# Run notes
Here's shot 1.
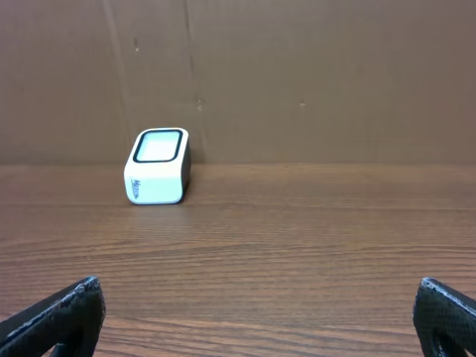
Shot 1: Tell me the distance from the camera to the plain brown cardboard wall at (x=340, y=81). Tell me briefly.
21.9 in, roughly.
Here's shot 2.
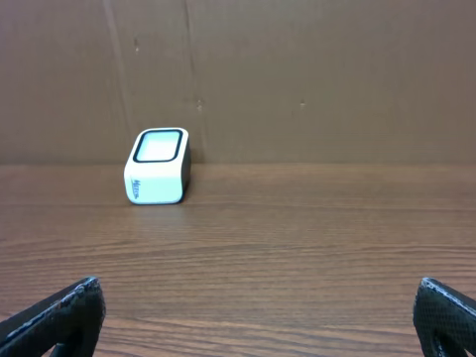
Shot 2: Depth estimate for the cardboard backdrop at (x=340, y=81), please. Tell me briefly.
The cardboard backdrop at (x=340, y=81) sits about 21.9 in away.
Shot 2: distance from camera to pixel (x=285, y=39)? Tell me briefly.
21.3 in, roughly.
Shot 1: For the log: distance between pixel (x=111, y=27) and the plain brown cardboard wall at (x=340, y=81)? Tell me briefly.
Straight line: 16.3 in.
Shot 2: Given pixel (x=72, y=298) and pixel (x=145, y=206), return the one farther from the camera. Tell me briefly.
I'd go with pixel (x=145, y=206).
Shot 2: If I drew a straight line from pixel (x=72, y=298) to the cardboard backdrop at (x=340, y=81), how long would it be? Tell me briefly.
Just about 22.1 in.
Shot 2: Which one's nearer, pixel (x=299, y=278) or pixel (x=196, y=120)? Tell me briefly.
It looks like pixel (x=299, y=278) is nearer.
